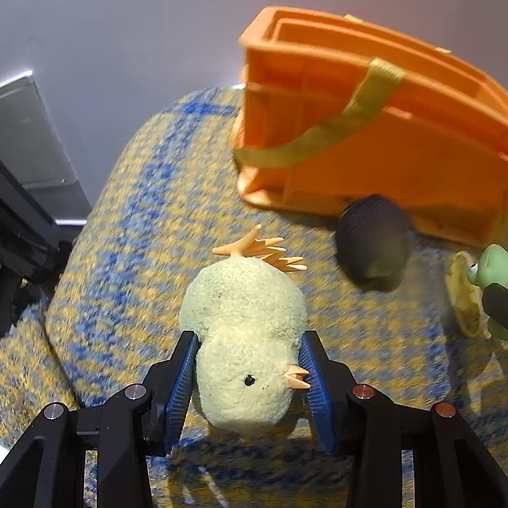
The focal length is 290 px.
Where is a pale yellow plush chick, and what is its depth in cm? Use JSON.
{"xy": [245, 337], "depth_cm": 9.5}
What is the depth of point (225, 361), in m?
0.09
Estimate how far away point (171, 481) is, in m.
0.13
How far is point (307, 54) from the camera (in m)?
0.12
